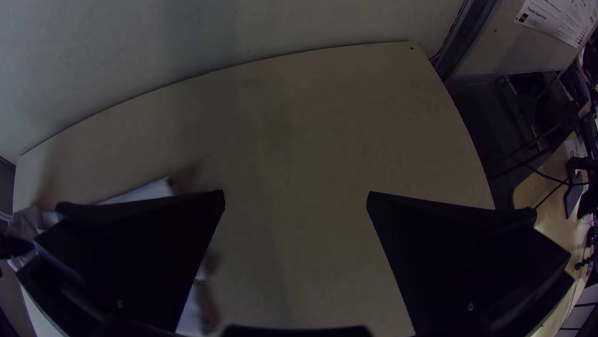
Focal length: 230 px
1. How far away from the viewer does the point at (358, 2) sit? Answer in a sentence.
Measured from the camera, the point at (358, 2) is 263 millimeters away.
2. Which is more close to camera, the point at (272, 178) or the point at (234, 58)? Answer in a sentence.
Looking at the point at (272, 178) and the point at (234, 58), what sits nearer the lens is the point at (272, 178).
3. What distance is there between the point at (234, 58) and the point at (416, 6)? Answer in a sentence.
Measured point to point, the point at (234, 58) and the point at (416, 6) are 324 millimeters apart.
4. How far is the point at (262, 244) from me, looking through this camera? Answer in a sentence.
The camera sees the point at (262, 244) at a depth of 249 millimeters.
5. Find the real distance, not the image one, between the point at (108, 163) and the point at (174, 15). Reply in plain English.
Straight-line distance, the point at (108, 163) to the point at (174, 15): 254 millimeters.
